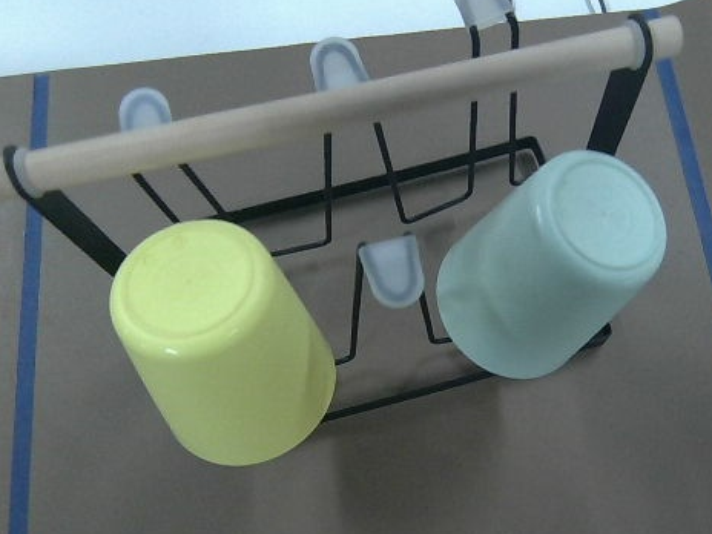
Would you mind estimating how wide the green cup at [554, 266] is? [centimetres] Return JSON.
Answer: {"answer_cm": 5.9}
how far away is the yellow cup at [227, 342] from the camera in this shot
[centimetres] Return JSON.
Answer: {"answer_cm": 23.1}
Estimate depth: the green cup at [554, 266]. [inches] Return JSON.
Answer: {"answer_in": 9.3}
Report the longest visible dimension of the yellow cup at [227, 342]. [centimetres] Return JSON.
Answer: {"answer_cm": 9.5}
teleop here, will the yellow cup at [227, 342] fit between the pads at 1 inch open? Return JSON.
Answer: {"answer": false}
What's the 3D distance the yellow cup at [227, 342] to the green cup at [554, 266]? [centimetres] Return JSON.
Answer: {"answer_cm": 11.0}
